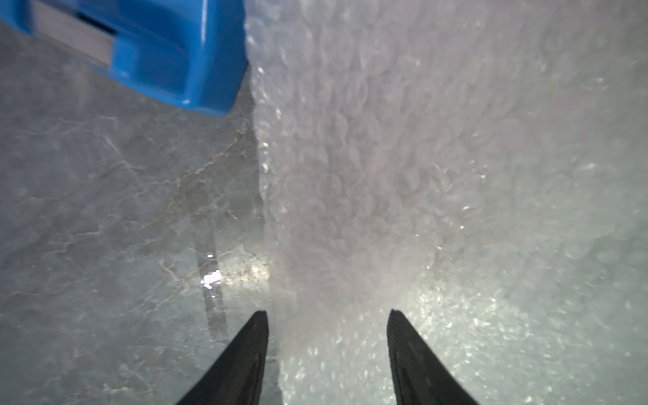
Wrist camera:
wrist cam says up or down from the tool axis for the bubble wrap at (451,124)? Up, in the camera frame.
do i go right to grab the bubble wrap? yes
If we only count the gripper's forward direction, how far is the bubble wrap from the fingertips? Approximately 0.037 metres.
